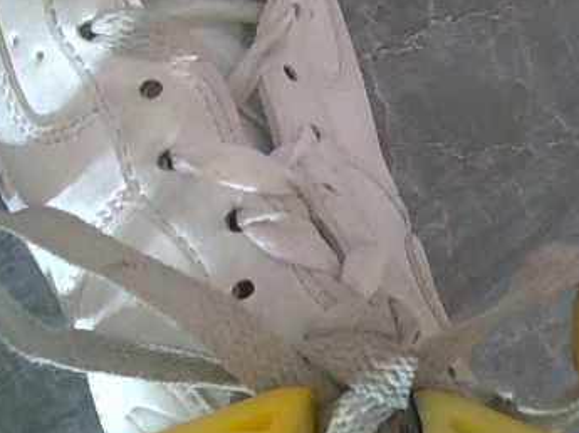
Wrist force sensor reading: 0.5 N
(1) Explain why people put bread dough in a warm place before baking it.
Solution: Warmth helps the yeast work faster so the dough rises.
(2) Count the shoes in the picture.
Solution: One shoe.
(3) How far do the fingertips need to slide left or right to match up with the shoe located at column 130, row 49 (metres)? Answer in JSON. Use signs: + is right.
Solution: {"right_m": -0.041}
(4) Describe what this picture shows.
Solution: A worn white lace-up shoe lies on a grey, veined surface, with yellow gripper fingers near the laces at the bottom of the view.
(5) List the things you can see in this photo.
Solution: A white shoe with laces, yellow gripper fingers and a grey stone-like surface are in view.
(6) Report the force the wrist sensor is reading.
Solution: 0.5 N
